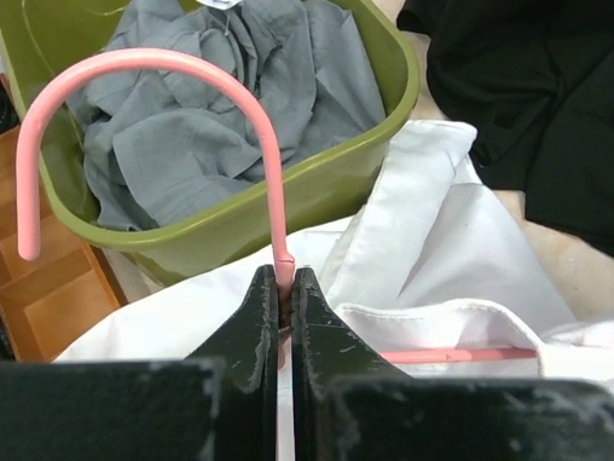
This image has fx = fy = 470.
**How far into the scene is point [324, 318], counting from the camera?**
approximately 0.101 m

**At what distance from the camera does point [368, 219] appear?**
approximately 0.367 m

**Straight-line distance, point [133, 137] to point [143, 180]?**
approximately 0.037 m

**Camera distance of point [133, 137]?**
approximately 0.380 m

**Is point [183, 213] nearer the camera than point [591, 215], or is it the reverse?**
point [183, 213]

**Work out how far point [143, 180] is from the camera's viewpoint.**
approximately 0.380 m

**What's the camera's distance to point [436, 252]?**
approximately 0.357 m

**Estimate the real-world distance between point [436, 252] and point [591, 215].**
approximately 0.201 m

